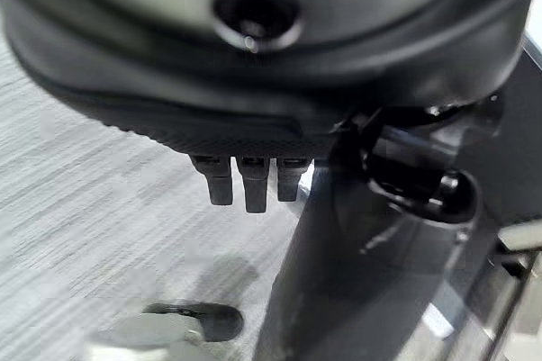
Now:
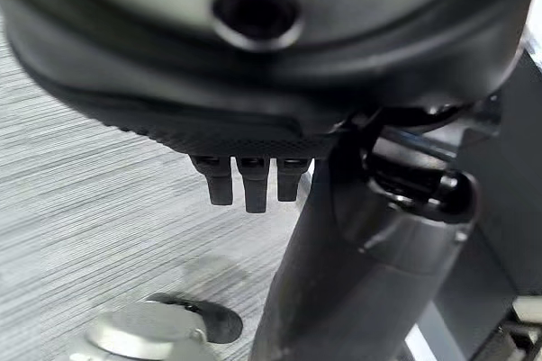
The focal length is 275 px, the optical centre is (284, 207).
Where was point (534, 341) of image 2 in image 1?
[525, 266]
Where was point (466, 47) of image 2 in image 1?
on the gripper
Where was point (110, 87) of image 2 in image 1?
on the gripper
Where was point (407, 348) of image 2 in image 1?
hidden
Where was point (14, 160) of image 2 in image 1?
out of view
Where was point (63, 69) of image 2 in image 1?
on the gripper
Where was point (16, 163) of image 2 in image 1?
out of view
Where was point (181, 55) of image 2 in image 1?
on the gripper
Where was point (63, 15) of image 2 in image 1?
on the gripper
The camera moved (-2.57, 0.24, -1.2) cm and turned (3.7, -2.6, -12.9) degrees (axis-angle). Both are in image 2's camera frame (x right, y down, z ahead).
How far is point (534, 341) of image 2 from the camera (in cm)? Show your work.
Match in image 1: (525, 266)
Lens distortion: small
Without the rotation = (525, 266) rotated by (-3.7, 2.6, 12.9) degrees = (531, 345)
Shift in y = 345 - 341 = 4 px, too small to triangulate
Depth ≈ 65.4 cm
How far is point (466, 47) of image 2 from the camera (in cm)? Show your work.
Match in image 1: it moves with the camera, so can't triangulate
Depth ≈ 4.3 cm
